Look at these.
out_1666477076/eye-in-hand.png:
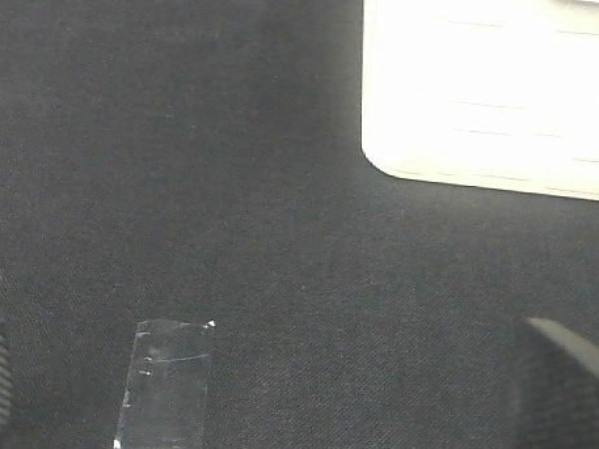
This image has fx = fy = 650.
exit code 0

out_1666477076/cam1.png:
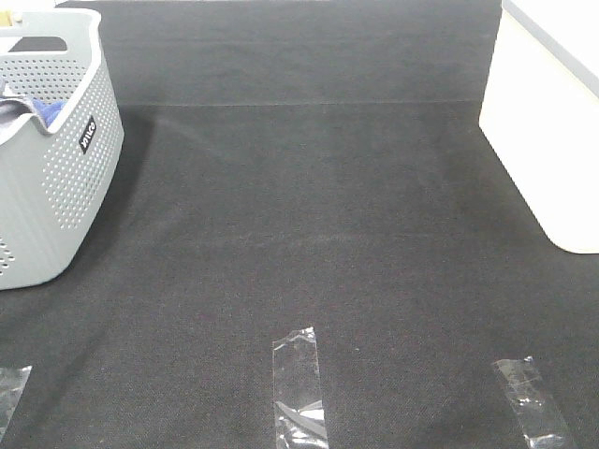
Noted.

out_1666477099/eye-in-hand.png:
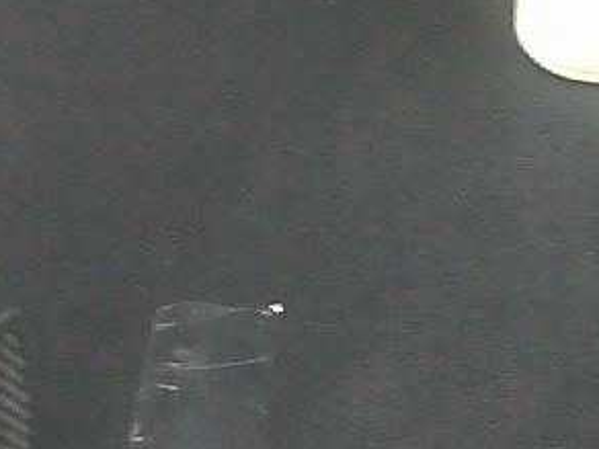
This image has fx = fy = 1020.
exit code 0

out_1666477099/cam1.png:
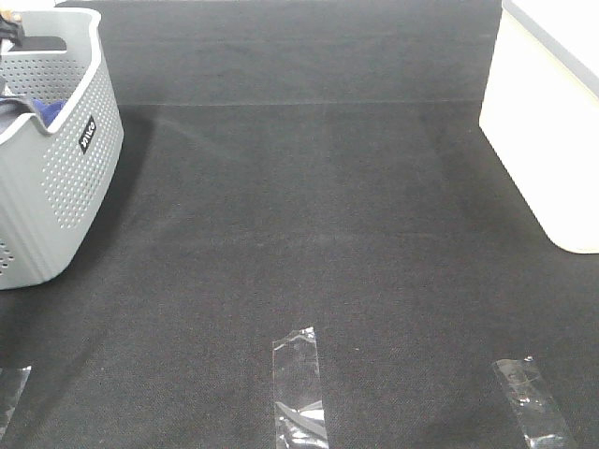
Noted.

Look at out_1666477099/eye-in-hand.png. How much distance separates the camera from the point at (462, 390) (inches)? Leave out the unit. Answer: 14.6
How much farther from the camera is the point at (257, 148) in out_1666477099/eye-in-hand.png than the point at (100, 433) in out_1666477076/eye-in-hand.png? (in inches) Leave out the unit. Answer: 3.5
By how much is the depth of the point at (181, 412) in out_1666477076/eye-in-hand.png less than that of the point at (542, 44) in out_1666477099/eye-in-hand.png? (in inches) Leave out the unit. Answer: 3.5
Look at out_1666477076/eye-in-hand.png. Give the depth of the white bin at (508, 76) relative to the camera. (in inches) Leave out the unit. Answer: 14.7
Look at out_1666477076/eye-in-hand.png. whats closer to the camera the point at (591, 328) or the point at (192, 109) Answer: point at (591, 328)
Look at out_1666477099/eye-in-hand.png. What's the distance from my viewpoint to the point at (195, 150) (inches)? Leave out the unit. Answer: 16.8
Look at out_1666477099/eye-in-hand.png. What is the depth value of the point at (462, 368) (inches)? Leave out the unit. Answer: 14.8
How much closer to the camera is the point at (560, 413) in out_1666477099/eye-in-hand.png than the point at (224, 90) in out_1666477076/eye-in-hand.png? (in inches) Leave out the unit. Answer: 5.3
